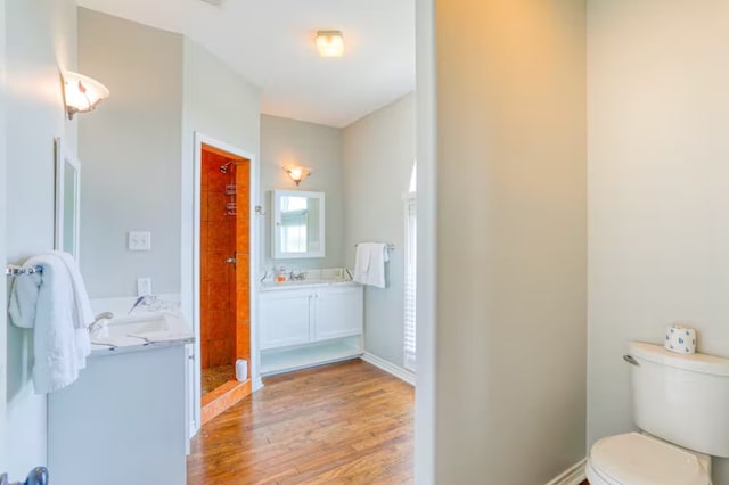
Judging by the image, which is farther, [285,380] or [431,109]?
[285,380]

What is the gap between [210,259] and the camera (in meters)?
3.76

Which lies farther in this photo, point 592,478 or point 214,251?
point 214,251

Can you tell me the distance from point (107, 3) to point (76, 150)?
88 cm

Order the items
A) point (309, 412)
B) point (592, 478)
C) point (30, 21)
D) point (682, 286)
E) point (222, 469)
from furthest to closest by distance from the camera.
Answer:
point (309, 412), point (222, 469), point (682, 286), point (592, 478), point (30, 21)

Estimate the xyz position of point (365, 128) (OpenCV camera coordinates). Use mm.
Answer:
(7, -1310, 4059)

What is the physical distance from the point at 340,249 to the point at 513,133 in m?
3.02

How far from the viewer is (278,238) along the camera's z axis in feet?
13.0

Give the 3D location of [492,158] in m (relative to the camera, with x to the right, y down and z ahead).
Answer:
(0.57, -0.37, 1.59)

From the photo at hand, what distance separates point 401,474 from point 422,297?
50.2 inches

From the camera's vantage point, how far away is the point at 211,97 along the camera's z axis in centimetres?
270

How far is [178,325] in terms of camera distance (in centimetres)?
189

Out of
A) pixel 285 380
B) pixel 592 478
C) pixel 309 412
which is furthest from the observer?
pixel 285 380

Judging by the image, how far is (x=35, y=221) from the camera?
3.99 ft

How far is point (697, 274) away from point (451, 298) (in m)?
1.18

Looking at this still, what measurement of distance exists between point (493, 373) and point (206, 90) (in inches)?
105

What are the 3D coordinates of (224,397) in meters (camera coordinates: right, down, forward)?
(-1.12, 1.25, 2.84)

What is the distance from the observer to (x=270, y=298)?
3.53 meters

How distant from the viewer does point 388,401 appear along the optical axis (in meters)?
3.01

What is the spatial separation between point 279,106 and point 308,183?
0.91 meters

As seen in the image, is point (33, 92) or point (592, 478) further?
point (592, 478)

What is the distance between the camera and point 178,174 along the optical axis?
239 centimetres

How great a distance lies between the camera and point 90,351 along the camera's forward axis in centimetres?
135
